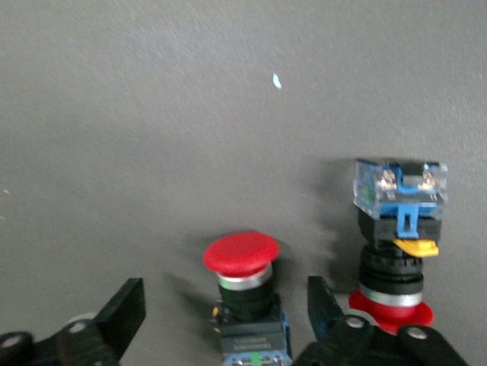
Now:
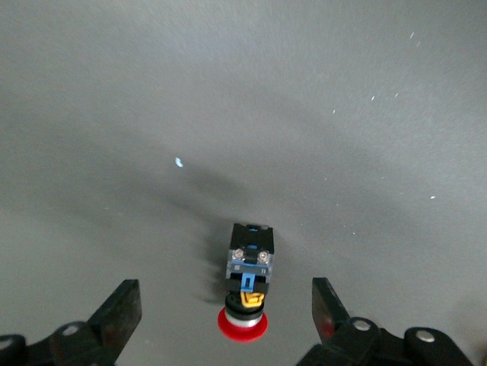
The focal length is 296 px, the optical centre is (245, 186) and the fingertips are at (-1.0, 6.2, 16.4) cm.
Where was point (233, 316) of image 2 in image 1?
[379, 289]
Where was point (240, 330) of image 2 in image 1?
[394, 314]
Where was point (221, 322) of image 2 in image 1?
[359, 303]
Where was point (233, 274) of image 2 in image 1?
[383, 210]
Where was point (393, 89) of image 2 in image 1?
out of view
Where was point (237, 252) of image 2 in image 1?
[386, 172]
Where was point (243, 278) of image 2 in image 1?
[400, 215]
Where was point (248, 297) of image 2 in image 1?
[413, 244]
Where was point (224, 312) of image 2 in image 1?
[360, 290]
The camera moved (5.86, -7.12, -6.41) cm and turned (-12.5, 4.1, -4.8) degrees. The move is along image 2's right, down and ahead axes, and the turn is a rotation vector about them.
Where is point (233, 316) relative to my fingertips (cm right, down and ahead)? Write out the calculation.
In image 1: (379, 289)
Lens distortion: small
Corrected for the turn = (379, 289) rotated by (12.5, -4.1, 4.8) degrees = (342, 228)
Shift in x = 342 - 233 = 109 px
Pixels from centre = 342 - 245 = 97 px
Depth = (focal length · move right - pixels from centre · move ahead) / shift = (296 · 5.86 - 97 · (-6.41)) / 109 = (1734.56 - (-621.77)) / 109 = 2356.33 / 109 = 21.6 cm
Right of the camera = (x - centre x) · depth / focal length = (233 - 245) · 21.6 / 296 = -0.9 cm
Down from the camera = (y - centre y) · depth / focal length = (316 - 186) · 21.6 / 296 = 9.5 cm
Offset = (right, down, depth) - fingertips = (-0.9, 9.5, 21.6) - (-1.0, 6.2, 16.4) = (0.1, 3.3, 5.2) cm
Would closing now pinch that exact spot? no
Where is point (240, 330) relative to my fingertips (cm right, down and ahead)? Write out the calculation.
In image 1: (394, 314)
Lens distortion: small
Corrected for the turn = (394, 314) rotated by (12.5, -4.1, 4.8) degrees = (352, 250)
Shift in x = 352 - 240 = 112 px
Pixels from centre = 352 - 245 = 107 px
Depth = (focal length · move right - pixels from centre · move ahead) / shift = (296 · 5.86 - 107 · (-6.41)) / 112 = (1734.56 - (-685.87)) / 112 = 2420.43 / 112 = 21.6 cm
Right of the camera = (x - centre x) · depth / focal length = (240 - 245) · 21.6 / 296 = -0.4 cm
Down from the camera = (y - centre y) · depth / focal length = (330 - 186) · 21.6 / 296 = 10.5 cm
Offset = (right, down, depth) - fingertips = (-0.4, 10.5, 21.6) - (-1.0, 6.2, 16.4) = (0.6, 4.3, 5.2) cm
Would closing now pinch that exact spot? no
